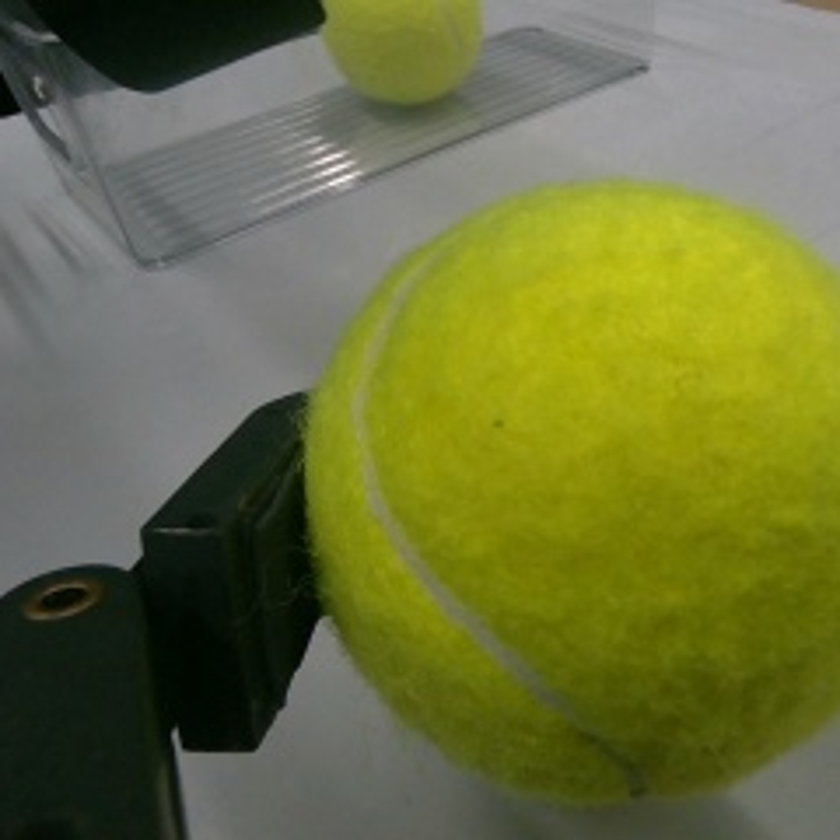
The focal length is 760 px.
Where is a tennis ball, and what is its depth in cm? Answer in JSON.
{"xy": [400, 43], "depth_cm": 28.4}
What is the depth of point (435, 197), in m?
0.273
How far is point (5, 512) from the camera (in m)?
0.171
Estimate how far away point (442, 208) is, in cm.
26.7
